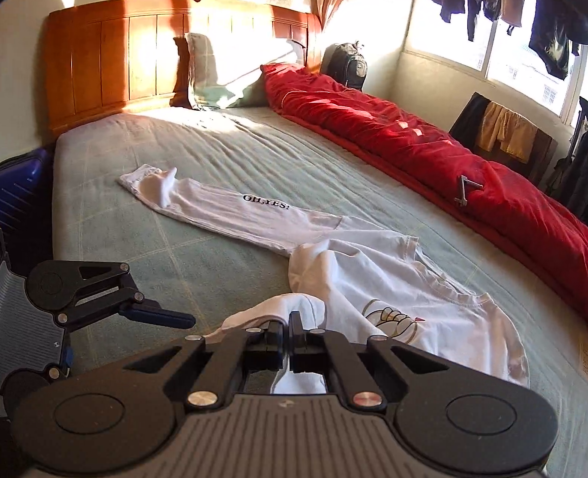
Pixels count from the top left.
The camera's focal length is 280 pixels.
How far does the camera sit from the point at (x=471, y=102)? Report lengths in inches. Depth: 53.2 inches.
How far does the camera sit from the point at (x=180, y=290)? Report lengths in inches. Roughly 13.4 inches from the viewpoint.
Which is the more faraway one, the point at (x=412, y=133) or the point at (x=253, y=259)? The point at (x=412, y=133), by depth.
Check: the point at (x=93, y=64) nearer than 10 inches to camera? Answer yes or no. No.
Is the point at (x=65, y=158) in excess of 10 inches from the lens? Answer yes or no. Yes.
Tell me the distance from the viewpoint to the point at (x=324, y=249). Report lengths in inches. 16.0 inches or so.
Judging from the image, how far is the point at (x=93, y=64) from the point at (x=65, y=158)? Report lengths in inches. Roughly 19.9 inches in a straight line.
